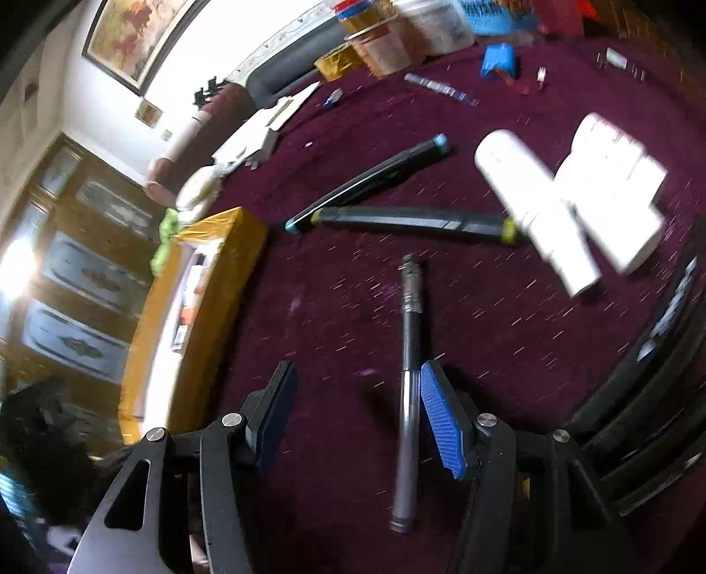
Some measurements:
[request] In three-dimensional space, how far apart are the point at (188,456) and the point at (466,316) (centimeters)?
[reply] ~13.1 cm
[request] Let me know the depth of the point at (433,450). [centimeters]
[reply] ~10.9 cm
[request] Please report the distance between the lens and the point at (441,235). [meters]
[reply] ~0.146 m
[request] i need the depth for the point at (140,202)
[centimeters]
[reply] ~232.0 cm
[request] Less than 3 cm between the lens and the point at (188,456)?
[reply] no
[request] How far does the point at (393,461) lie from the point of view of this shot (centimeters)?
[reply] ~11.7 cm
